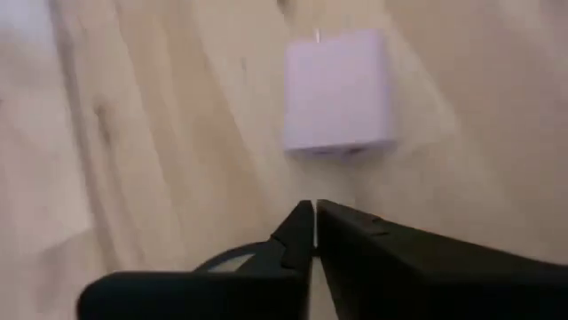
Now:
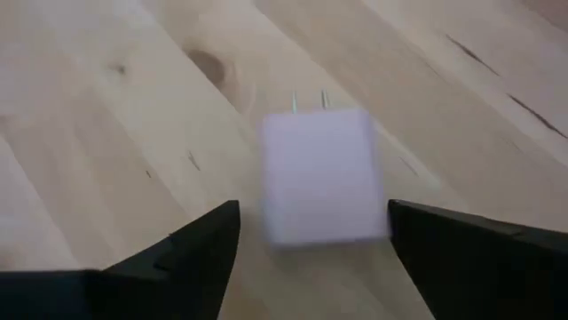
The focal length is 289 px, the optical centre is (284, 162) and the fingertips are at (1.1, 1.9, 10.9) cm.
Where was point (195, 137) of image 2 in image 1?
[251, 48]
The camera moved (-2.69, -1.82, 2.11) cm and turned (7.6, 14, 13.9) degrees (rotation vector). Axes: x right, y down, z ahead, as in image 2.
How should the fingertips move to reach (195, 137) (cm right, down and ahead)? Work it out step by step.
Match in image 1: (251, 48)
Lens distortion: small
With the camera's turn undone = (251, 48) rotated by (-7.6, -14, -13.9) degrees = (156, 104)
Parallax in x = 156 - 195 = -39 px
Pixels from centre = 156 - 284 = -128 px
Depth = (focal length · move right - pixels from centre · move ahead) / parallax = (289 · (-2.69) - (-128) · 2.11) / (-39) = (-777.41 - (-270.08)) / (-39) = -507.33 / (-39) = 13.0 cm
Right of the camera = (x - centre x) · depth / focal length = (195 - 284) · 13.0 / 289 = -4.0 cm
Down from the camera = (y - centre y) · depth / focal length = (137 - 162) · 13.0 / 289 = -1.1 cm
From the fingertips = (right, down, depth) - fingertips = (-4.0, -1.1, 13.0) - (1.1, 1.9, 10.9) = (-5.1, -3.0, 2.1) cm
Is that point where the fingertips would close? no
